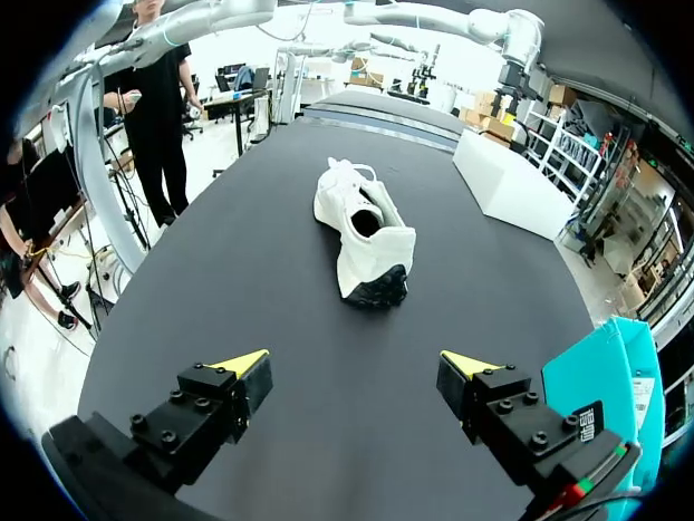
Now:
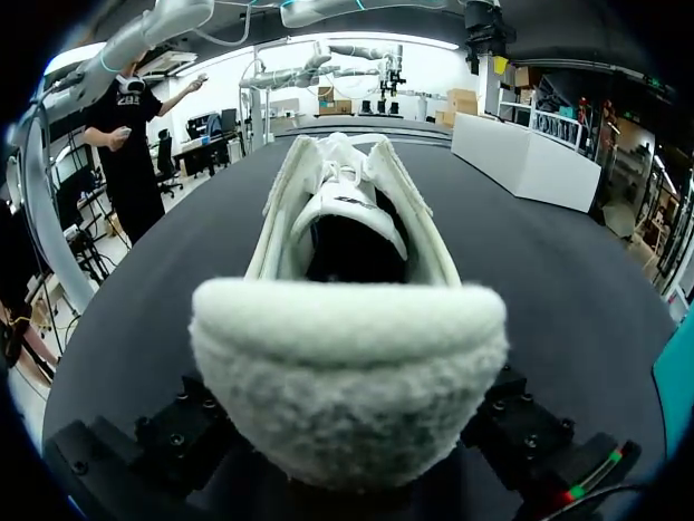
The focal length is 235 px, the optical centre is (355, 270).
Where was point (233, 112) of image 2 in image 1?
[267, 71]
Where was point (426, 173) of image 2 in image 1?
[419, 180]
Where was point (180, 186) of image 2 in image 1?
[199, 130]
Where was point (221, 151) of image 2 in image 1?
[248, 103]
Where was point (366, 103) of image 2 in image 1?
[397, 81]
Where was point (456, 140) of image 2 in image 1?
[458, 151]
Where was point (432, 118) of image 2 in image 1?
[457, 111]
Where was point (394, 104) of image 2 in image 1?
[424, 89]
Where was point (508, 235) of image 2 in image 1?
[454, 241]
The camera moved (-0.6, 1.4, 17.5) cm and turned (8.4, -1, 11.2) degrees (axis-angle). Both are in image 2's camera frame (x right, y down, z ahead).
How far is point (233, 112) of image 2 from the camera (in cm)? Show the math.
Match in image 1: (267, 71)
Lens distortion: too large to triangulate
Depth by eye ≈ 165.6 cm
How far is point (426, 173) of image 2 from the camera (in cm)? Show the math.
Match in image 1: (419, 180)
Lens distortion: too large to triangulate
Depth by eye ≈ 44.0 cm
